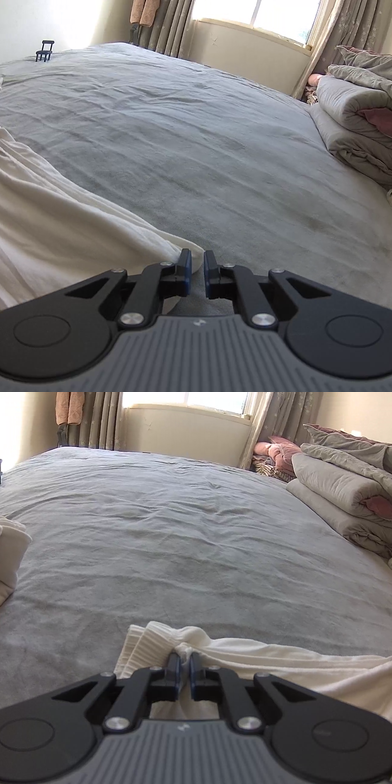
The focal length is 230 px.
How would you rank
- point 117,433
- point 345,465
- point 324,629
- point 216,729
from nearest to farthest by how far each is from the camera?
point 216,729 < point 324,629 < point 345,465 < point 117,433

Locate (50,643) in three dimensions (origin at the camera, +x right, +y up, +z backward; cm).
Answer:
(-12.5, -4.6, -16.0)

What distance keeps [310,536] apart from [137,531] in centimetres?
43.4

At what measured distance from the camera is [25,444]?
1.28m

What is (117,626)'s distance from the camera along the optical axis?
193 mm

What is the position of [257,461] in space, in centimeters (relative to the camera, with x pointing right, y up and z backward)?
(61.0, 123.9, -190.2)

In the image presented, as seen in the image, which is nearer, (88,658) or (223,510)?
(88,658)

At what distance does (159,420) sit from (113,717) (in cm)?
253.1

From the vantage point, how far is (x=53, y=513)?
35.0cm

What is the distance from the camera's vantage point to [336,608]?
0.970ft

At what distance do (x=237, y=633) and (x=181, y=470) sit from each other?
0.84 meters

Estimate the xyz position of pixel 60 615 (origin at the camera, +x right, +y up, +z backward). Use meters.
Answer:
(-0.129, -0.024, -0.185)

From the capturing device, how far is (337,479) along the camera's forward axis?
0.66 metres

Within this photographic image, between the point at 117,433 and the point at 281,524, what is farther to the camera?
the point at 117,433

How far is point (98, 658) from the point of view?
163 millimetres

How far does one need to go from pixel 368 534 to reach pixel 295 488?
1.537 ft

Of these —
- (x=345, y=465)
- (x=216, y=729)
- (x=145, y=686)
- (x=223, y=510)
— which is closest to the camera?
(x=216, y=729)

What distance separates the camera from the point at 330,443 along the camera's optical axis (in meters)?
0.78

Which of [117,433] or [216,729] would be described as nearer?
[216,729]

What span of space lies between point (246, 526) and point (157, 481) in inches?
13.02

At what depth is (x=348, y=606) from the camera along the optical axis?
1.022 feet

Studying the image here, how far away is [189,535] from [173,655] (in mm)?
249

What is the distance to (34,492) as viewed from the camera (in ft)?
1.46
